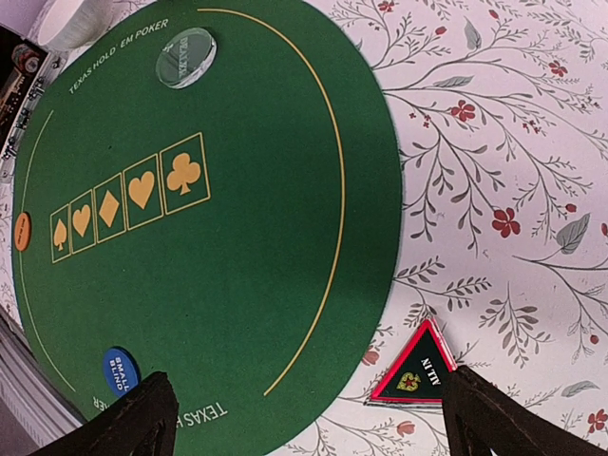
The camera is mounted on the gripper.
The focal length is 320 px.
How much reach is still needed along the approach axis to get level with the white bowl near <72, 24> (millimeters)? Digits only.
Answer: 261
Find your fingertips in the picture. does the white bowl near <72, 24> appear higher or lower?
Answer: higher
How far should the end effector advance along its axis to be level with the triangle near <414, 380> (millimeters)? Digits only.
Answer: 53
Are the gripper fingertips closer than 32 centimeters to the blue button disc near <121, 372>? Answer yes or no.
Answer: yes
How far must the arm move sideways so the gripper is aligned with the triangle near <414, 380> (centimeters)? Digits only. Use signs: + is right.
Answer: +6.4
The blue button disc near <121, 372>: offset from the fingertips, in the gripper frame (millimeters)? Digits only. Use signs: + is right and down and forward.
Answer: (-161, +126, +93)
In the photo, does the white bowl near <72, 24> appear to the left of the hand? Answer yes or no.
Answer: yes
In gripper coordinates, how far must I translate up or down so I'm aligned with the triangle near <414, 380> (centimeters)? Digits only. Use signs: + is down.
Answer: +6.8
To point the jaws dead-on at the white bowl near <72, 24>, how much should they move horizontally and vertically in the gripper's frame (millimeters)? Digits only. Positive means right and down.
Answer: (-263, -187)
